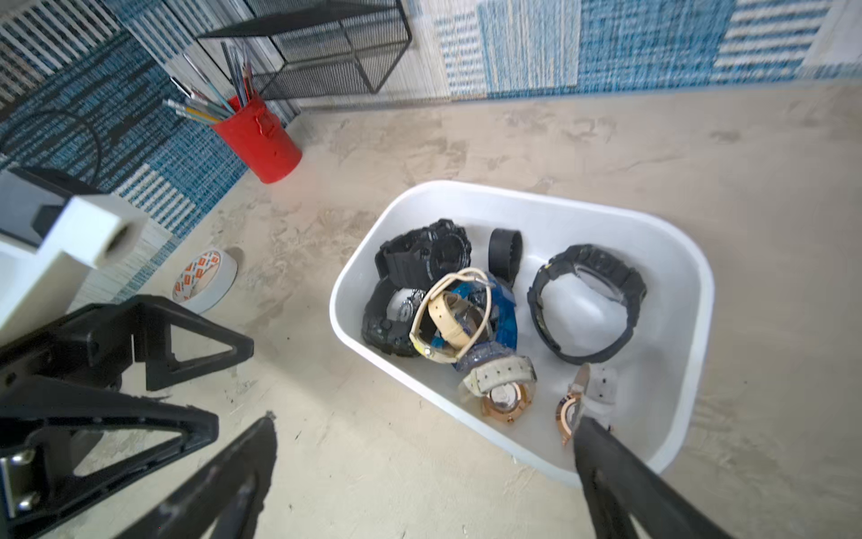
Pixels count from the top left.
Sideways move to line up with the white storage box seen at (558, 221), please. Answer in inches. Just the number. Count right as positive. 4.1
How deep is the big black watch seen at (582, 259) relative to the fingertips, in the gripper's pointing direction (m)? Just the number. 0.136
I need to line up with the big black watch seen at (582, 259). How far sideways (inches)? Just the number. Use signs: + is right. 4.4
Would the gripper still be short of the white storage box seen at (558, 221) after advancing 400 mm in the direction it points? No.
